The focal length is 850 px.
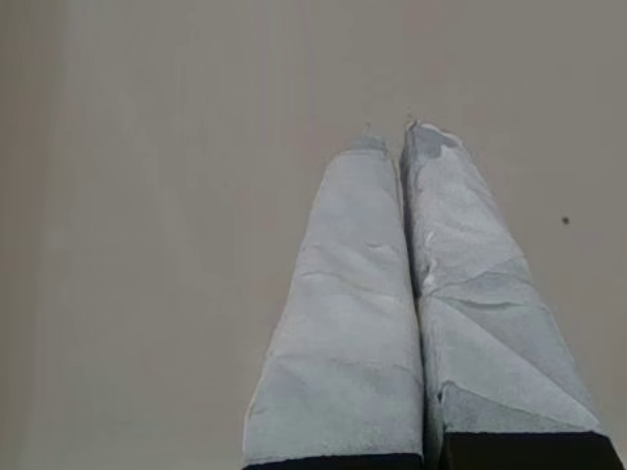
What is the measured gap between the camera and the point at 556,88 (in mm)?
181

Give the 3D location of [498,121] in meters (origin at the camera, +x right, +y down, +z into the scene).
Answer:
(0.039, -0.024, 0.179)

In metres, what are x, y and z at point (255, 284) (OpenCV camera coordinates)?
(-0.011, 0.010, 0.168)

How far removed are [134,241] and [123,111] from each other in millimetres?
31

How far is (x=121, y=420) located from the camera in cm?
15.8

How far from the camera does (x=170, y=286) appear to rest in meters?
0.168

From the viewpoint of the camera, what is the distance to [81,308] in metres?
0.167

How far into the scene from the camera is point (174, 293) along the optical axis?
0.168 m

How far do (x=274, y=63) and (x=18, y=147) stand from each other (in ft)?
0.189

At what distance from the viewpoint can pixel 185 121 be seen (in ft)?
0.598

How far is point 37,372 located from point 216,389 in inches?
1.37

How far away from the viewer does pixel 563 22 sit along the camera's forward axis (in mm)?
187

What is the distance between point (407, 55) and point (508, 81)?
0.023 metres

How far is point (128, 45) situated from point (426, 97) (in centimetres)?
6.7

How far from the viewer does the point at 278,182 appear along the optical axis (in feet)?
0.577

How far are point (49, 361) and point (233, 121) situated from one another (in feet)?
0.202

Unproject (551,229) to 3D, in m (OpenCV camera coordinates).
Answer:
(0.048, -0.001, 0.169)

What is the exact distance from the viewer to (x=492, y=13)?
18.9 cm
